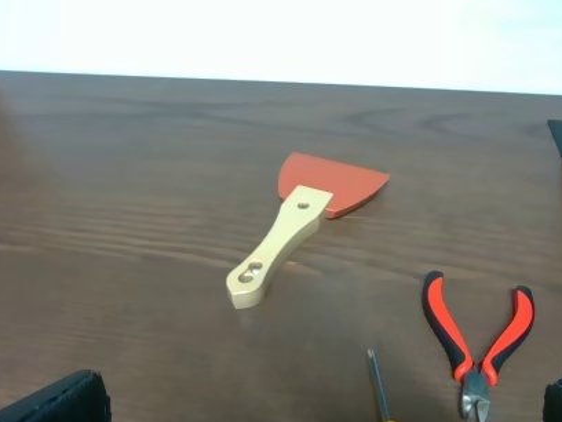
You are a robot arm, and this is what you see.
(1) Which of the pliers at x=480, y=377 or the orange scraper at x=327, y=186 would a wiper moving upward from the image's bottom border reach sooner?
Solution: The pliers
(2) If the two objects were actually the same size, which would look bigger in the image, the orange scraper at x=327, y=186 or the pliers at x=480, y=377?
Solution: The pliers
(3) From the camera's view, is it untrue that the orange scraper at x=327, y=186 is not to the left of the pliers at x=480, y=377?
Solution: Yes
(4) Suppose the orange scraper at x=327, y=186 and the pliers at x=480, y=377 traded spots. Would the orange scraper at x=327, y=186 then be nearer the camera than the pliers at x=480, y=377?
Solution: Yes
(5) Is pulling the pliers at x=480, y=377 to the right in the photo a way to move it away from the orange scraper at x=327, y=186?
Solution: Yes
